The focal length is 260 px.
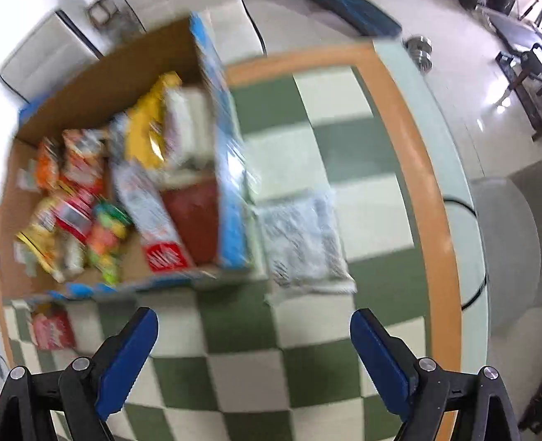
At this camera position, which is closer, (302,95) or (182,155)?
(182,155)

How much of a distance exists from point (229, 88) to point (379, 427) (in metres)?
0.429

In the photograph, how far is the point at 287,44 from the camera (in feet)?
3.586

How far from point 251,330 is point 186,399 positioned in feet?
0.404

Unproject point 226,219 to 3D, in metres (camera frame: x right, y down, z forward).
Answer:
(-0.024, -0.001, 0.138)

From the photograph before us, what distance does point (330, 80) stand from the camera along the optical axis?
0.262 meters

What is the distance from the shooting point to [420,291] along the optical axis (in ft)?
0.702

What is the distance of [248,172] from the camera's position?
258 millimetres

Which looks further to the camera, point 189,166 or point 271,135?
point 271,135

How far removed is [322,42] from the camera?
3.500ft

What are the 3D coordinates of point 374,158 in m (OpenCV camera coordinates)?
(0.106, -0.064, 0.241)

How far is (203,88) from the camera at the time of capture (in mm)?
274

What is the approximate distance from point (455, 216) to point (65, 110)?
1.574 feet

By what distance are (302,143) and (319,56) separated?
0.130 metres

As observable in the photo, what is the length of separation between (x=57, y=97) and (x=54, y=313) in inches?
12.34

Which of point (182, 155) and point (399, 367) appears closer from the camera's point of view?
point (399, 367)

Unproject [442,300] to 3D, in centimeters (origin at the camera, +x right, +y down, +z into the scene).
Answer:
(17.7, 7.7, 20.8)

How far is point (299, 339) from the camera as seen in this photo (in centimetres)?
22.4

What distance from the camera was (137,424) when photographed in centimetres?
22.7

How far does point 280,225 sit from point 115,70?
0.252 metres

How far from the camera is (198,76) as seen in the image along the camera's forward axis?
0.866ft
